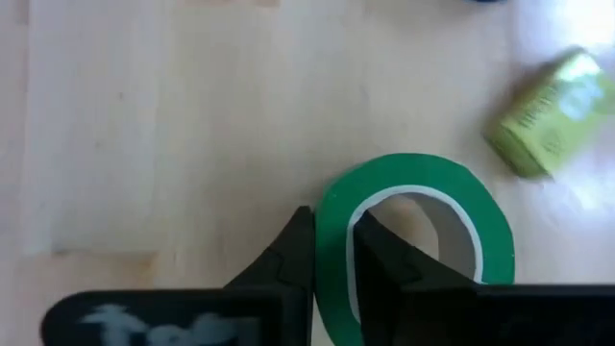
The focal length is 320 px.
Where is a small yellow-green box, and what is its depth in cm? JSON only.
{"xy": [548, 115], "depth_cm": 12.4}
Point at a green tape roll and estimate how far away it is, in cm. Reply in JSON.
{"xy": [485, 241], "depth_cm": 9.5}
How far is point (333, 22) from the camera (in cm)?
12.7
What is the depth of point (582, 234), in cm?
13.9
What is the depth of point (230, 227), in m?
0.117
